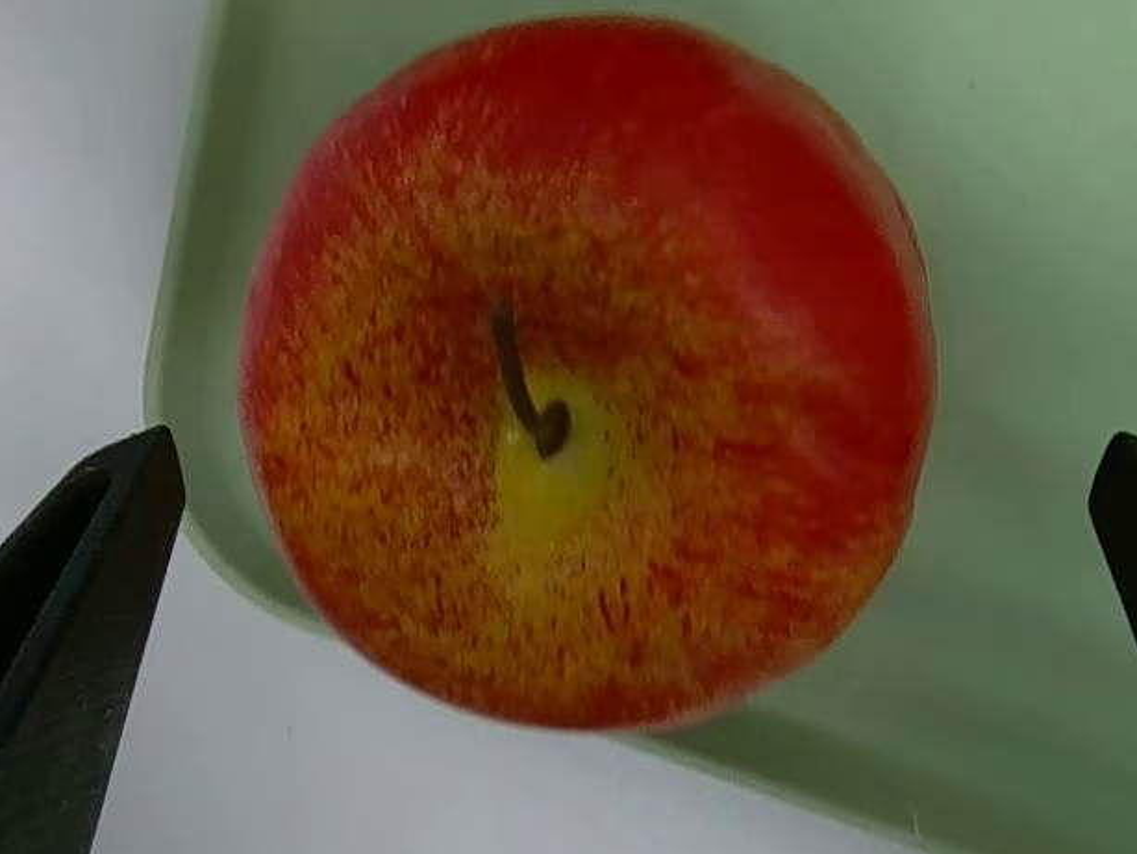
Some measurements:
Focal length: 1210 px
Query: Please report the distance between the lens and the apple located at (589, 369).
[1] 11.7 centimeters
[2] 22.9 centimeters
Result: 1
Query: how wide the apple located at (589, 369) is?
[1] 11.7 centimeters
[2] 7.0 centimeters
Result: 2
